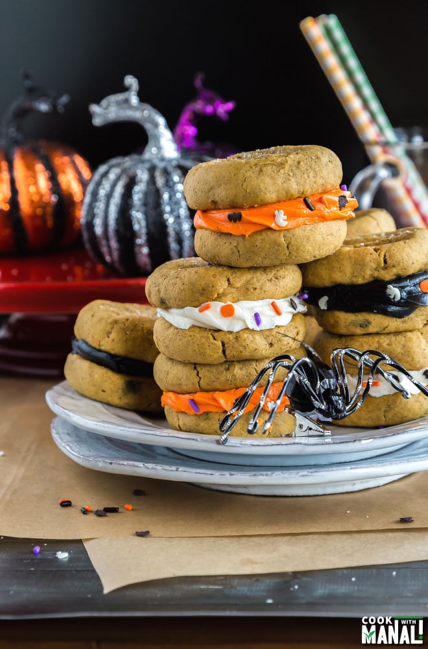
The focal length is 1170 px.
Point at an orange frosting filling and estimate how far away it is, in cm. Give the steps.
Location: (279, 213)
Edges: (195, 225), (357, 203)
Apparent size = √((357 - 195)² + (225 - 203)²) = 163 px
Physical size ≈ 6.2 cm
Distance from the camera = focal length · physical size / apparent size = 1170 · 6.2 / 163 = 44.5 cm
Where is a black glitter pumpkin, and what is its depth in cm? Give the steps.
Location: (137, 195)
Edges: (133, 78), (139, 274)
Apparent size = √((139 - 133)² + (274 - 78)²) = 196 px
Physical size ≈ 11.1 cm
Distance from the camera = focal length · physical size / apparent size = 1170 · 11.1 / 196 = 66.3 cm
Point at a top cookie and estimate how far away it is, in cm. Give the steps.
Location: (262, 177)
Edges: (185, 189), (340, 164)
Apparent size = √((340 - 185)² + (189 - 164)²) = 157 px
Physical size ≈ 6.0 cm
Distance from the camera = focal length · physical size / apparent size = 1170 · 6.0 / 157 = 44.7 cm
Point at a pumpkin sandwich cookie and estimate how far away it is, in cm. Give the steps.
Location: (269, 206)
Edges: (195, 213), (353, 198)
Apparent size = √((353 - 195)² + (213 - 198)²) = 159 px
Physical size ≈ 6.1 cm
Distance from the camera = focal length · physical size / apparent size = 1170 · 6.1 / 159 = 44.9 cm
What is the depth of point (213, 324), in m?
0.447
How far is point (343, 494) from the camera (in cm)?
45.3
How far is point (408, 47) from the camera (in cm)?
76.5
